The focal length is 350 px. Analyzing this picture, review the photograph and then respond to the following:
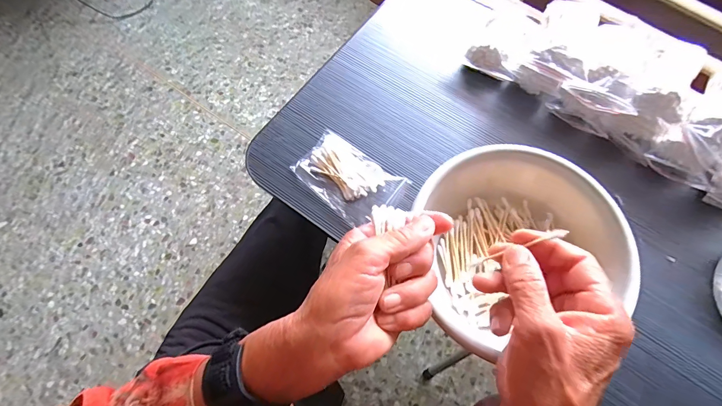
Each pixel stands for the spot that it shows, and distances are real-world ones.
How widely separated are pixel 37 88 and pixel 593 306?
4.670 feet

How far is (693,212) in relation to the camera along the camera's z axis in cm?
38.1

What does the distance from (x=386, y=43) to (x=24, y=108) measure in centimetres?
115.1

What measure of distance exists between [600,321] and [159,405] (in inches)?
11.62

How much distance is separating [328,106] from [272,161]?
0.102 meters

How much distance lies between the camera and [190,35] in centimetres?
110.1

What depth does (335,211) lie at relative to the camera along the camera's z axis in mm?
374

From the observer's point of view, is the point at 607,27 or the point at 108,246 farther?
the point at 108,246

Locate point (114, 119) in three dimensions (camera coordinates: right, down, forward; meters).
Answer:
(-0.703, -0.239, 0.986)

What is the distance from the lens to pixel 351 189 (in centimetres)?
37.0

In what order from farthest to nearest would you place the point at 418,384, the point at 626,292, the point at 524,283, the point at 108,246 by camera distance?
the point at 108,246 > the point at 418,384 > the point at 626,292 > the point at 524,283

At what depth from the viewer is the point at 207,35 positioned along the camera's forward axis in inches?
43.28

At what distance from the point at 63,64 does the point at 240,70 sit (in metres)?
0.543

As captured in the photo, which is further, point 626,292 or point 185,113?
point 185,113

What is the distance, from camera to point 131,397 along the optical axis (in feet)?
0.811

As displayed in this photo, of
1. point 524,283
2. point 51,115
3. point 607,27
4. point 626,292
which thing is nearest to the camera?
point 524,283

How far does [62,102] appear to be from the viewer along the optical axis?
3.258ft

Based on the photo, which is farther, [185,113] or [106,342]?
[185,113]

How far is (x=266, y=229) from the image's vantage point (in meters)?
0.489

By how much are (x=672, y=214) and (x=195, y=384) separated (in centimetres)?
51.0

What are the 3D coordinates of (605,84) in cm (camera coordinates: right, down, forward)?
(24.8, -12.1, 35.1)

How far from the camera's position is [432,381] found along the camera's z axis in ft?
2.474

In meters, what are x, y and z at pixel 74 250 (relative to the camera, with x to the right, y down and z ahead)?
(-0.710, 0.118, 0.858)
